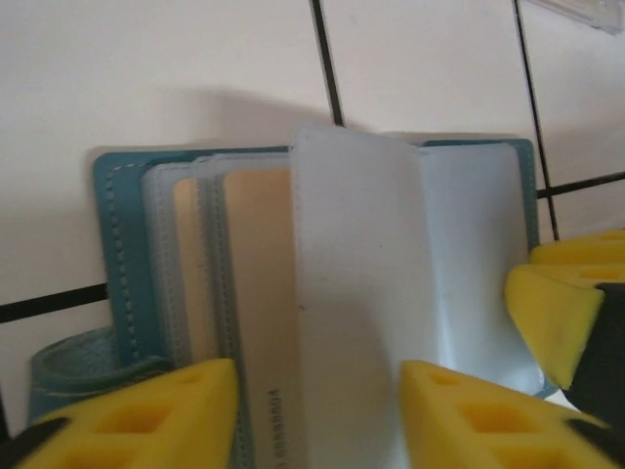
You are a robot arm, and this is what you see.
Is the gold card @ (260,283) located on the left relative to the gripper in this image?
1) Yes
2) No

1

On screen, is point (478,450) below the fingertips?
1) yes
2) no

1

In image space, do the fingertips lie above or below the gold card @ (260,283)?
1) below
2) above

1

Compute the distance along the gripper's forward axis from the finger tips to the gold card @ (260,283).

0.01 m.

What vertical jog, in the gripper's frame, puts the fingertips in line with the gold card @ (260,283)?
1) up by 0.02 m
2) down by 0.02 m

1

